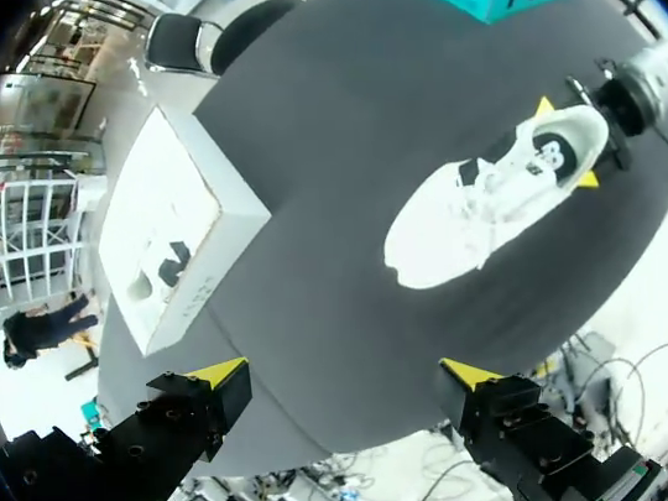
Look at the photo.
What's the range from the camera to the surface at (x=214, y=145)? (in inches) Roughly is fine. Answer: The camera is separated from the surface at (x=214, y=145) by 15in.
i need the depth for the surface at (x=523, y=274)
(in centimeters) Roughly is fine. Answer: The surface at (x=523, y=274) sits 26cm from the camera.
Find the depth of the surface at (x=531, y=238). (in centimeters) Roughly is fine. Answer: In this image, the depth of the surface at (x=531, y=238) is roughly 25cm.
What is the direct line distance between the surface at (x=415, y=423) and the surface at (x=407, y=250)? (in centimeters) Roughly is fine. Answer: Measured in 3D, the distance from the surface at (x=415, y=423) to the surface at (x=407, y=250) is 28cm.
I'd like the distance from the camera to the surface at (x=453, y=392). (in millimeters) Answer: The camera is separated from the surface at (x=453, y=392) by 79mm.
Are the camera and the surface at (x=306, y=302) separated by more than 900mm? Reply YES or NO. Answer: NO
